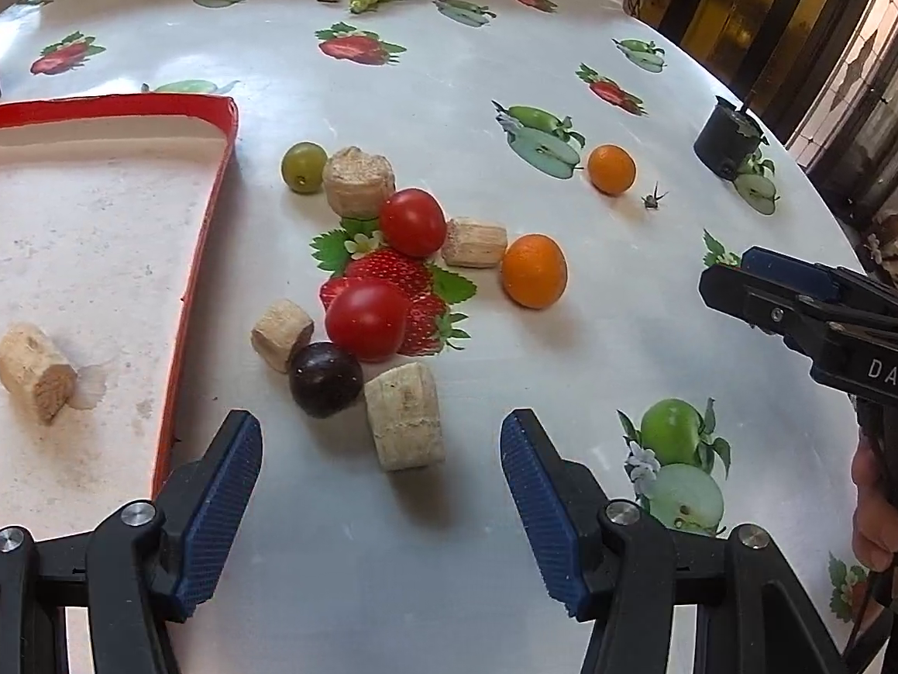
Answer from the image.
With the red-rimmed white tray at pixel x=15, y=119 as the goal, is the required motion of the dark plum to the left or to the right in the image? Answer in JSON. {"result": "left"}
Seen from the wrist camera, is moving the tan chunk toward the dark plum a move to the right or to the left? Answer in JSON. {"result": "right"}
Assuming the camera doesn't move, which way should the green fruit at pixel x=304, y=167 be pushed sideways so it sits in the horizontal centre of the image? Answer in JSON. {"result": "right"}
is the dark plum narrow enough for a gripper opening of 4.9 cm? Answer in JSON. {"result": true}
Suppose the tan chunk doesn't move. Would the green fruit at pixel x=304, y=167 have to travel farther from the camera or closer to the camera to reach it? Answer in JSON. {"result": "closer"}
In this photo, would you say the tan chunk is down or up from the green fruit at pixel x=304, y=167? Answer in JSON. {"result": "down"}
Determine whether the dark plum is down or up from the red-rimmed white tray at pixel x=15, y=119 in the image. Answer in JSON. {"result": "down"}
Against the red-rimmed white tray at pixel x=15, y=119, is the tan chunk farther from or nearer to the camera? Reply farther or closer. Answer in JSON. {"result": "closer"}
